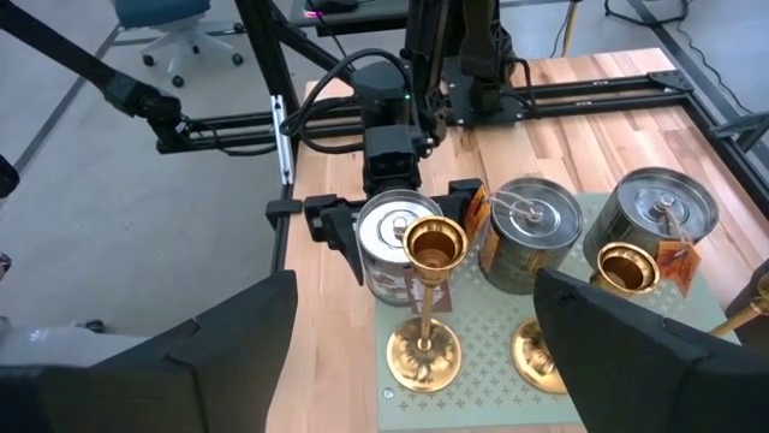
How far in front of the end effector tip, along its axis, is the brown tag @ (679, 259), in inches?
Answer:
7.2
Relative to the gripper, how far over to the left or right is the brown tag @ (679, 259), in inches? Positive means right.
Answer:
9.0
